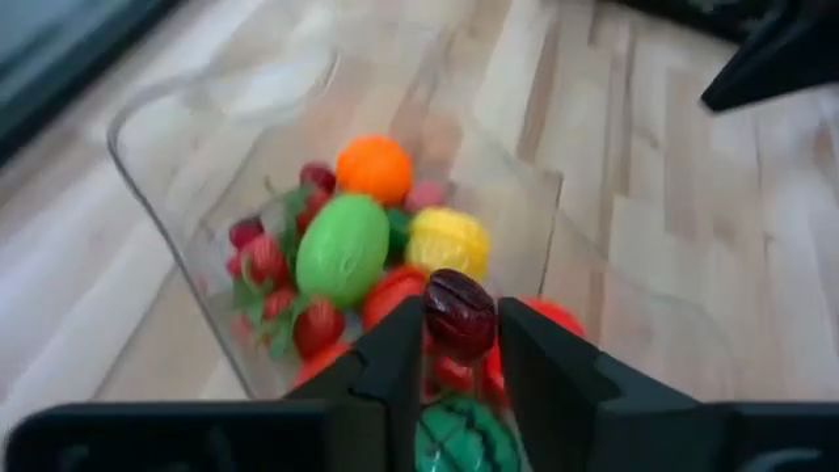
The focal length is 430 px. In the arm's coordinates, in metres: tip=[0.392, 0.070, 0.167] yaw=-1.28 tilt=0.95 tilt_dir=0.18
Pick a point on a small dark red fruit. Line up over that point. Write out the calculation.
Small dark red fruit: pixel (458, 312)
Spot straight below the gripper: (462, 314)
Offset right in the picture ~ -0.002 m
Offset up in the picture ~ 0.001 m
Picture right, in the arm's axes = (cos(yaw), sin(yaw)) = (cos(-1.28), sin(-1.28)) = (0.287, -0.958)
Picture up, in the arm's axes = (-sin(yaw), cos(yaw)) = (0.958, 0.287)
Move = offset right * picture right + offset up * picture up = -0.002 * (0.287, -0.958) + 0.001 * (0.958, 0.287) = (0.000, 0.002) m
Goal = tip + move = (0.392, 0.070) + (0.000, 0.002) = (0.392, 0.072) m
Length of the move = sqrt(0.000**2 + 0.002**2) = 0.002 m
Already lined up (within 0.02 m)? 0.002 < 0.02, so yes
